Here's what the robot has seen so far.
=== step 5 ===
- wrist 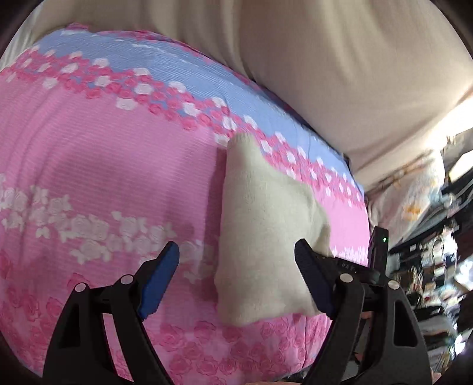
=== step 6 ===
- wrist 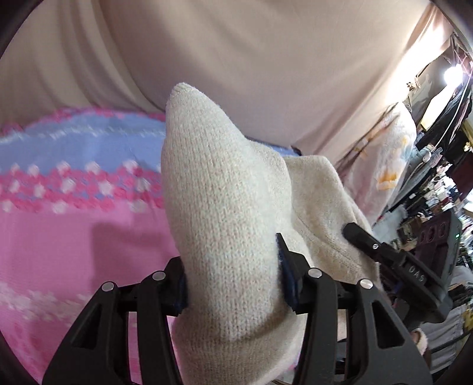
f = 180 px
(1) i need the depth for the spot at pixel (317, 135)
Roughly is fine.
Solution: 24 inches
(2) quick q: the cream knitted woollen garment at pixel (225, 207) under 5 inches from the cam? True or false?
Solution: True
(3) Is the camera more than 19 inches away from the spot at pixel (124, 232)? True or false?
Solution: False
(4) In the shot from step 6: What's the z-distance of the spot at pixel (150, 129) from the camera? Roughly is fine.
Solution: 18 inches
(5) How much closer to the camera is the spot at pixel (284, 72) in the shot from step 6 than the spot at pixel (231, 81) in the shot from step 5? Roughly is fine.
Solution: 2 inches
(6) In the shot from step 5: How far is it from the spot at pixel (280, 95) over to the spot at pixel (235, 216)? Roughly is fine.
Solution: 18 inches
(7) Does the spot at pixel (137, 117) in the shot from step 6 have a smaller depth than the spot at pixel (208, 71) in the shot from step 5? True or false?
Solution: False
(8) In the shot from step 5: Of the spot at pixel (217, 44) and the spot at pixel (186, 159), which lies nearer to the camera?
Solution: The spot at pixel (186, 159)
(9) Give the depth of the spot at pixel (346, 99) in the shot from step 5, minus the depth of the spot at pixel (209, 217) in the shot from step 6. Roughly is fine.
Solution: 13 inches
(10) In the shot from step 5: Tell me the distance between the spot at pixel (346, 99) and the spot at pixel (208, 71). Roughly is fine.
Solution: 16 inches
